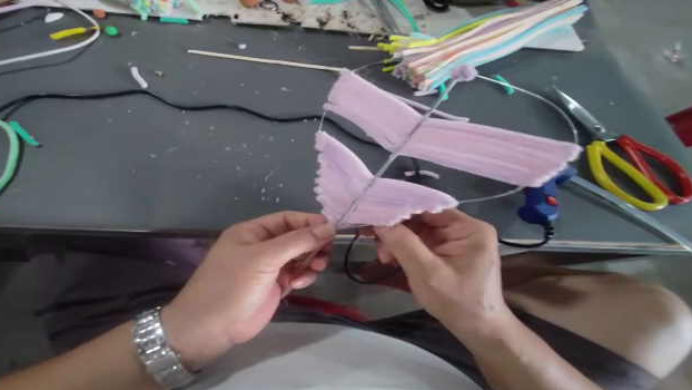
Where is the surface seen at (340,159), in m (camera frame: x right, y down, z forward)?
(-0.005, -0.034, 0.260)

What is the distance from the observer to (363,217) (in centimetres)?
25.3

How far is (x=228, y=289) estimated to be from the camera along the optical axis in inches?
8.53

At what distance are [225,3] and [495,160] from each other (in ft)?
1.48

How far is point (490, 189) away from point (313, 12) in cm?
36.9

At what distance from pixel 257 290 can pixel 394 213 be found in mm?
108

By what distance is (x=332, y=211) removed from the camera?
26.3 cm

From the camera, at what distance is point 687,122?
1.57 metres

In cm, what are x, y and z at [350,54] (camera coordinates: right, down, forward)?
(0.5, -23.4, 43.8)

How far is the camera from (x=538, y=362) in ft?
0.84

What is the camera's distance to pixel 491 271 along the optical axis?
0.809ft

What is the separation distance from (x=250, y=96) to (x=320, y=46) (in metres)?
0.14

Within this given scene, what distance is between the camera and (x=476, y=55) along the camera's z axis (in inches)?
17.10

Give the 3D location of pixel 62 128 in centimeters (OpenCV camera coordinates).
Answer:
(-28.1, -8.6, 31.9)

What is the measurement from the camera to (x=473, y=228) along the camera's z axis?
0.25 metres

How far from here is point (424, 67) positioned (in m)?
0.42

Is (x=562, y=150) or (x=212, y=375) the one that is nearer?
(x=562, y=150)

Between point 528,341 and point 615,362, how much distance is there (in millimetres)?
211

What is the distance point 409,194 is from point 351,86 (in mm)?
112
